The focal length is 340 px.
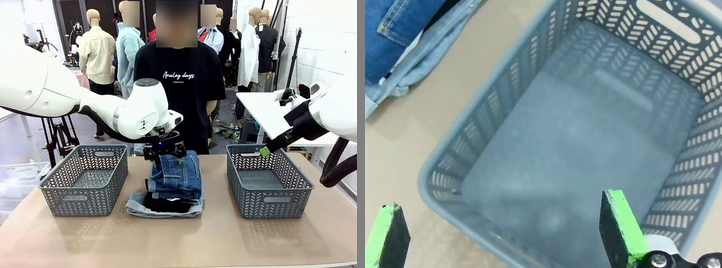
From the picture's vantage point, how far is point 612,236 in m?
0.123

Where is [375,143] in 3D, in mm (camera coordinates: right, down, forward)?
(-205, 13, 390)

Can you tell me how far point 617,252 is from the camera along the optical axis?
115 mm

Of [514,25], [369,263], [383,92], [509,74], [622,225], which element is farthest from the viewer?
[514,25]

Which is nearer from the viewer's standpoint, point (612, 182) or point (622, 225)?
point (622, 225)

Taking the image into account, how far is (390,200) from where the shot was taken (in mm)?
378

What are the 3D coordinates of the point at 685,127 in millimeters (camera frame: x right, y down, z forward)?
(182, -7, 418)

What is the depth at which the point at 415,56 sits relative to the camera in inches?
15.19

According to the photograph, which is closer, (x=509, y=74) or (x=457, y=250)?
(x=509, y=74)

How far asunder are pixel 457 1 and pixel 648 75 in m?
0.259

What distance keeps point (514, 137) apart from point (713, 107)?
0.800 ft

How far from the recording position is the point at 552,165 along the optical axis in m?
0.396

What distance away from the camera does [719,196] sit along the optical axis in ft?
1.340

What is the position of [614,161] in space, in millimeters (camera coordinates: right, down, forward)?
(84, 33, 403)

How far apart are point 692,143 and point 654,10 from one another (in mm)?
200

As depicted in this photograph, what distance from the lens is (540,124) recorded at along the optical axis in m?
0.406

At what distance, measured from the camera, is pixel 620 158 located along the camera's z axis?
40.4 cm

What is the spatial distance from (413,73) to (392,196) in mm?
150

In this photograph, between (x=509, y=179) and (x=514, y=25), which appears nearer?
(x=509, y=179)

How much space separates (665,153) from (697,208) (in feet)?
0.435

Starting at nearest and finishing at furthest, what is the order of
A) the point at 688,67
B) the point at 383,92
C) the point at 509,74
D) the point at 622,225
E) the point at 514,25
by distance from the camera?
the point at 622,225 → the point at 509,74 → the point at 383,92 → the point at 688,67 → the point at 514,25

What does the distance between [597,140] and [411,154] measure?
0.730ft

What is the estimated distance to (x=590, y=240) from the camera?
38.1 cm
